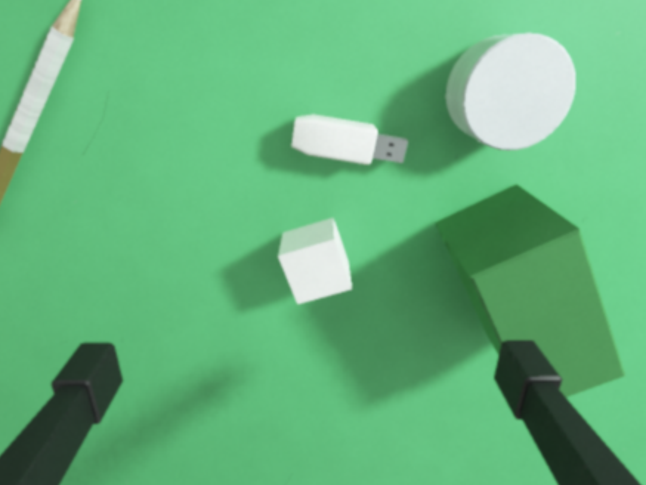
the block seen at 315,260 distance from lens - 6 inches.
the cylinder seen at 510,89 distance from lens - 5 inches.
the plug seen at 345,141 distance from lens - 6 inches.
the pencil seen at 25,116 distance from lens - 6 inches.
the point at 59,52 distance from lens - 6 inches.
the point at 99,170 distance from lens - 7 inches.
